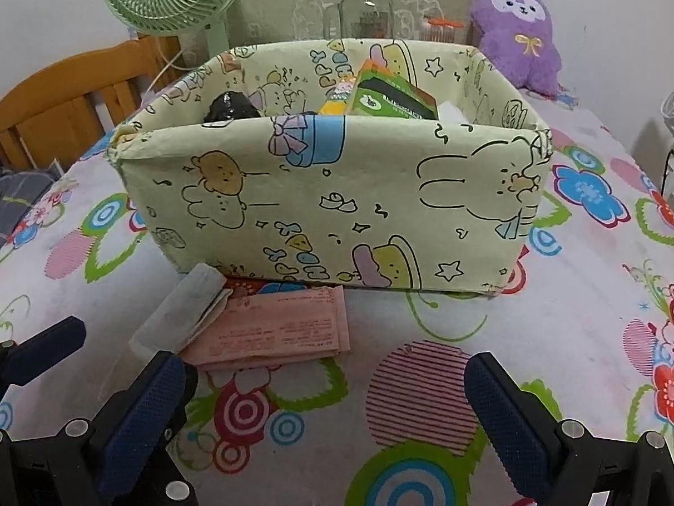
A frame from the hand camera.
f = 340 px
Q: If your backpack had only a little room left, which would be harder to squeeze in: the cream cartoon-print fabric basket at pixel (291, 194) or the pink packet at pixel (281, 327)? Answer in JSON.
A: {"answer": "the cream cartoon-print fabric basket"}
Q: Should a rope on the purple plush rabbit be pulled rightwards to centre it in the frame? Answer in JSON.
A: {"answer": "no"}
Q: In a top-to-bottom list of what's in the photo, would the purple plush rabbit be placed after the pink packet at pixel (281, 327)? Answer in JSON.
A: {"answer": "no"}
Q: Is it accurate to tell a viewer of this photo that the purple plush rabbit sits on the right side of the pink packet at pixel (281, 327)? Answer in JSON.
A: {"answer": "yes"}
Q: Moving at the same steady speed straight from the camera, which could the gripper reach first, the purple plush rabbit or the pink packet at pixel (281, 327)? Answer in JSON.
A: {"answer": "the pink packet"}
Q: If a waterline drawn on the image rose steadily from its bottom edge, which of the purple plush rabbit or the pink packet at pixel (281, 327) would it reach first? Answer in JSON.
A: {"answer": "the pink packet"}
